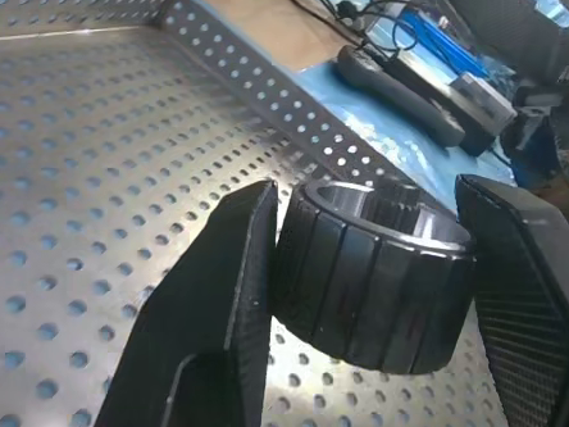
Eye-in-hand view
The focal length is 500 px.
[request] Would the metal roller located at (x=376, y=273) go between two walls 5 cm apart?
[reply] yes
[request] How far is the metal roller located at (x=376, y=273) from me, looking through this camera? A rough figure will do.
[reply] Approximately 8 cm.
